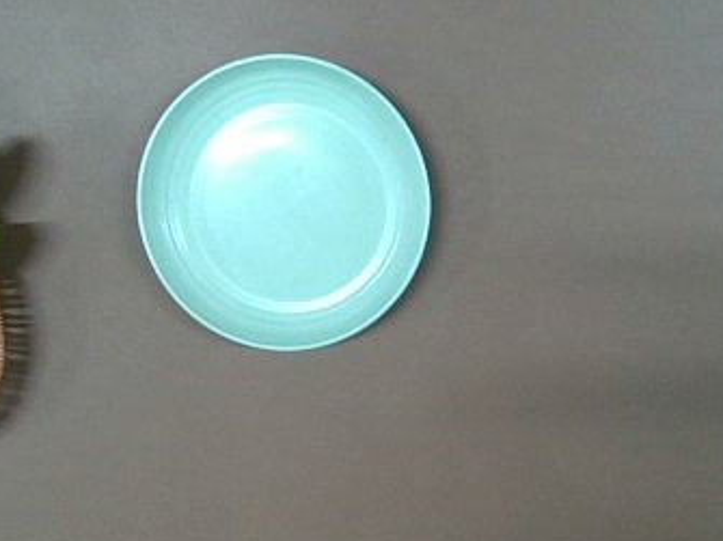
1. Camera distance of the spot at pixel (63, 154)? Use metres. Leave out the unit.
0.595
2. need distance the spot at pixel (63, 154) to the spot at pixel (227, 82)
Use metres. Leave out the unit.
0.130
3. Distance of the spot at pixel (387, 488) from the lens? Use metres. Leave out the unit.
0.618
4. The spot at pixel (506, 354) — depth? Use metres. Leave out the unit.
0.600
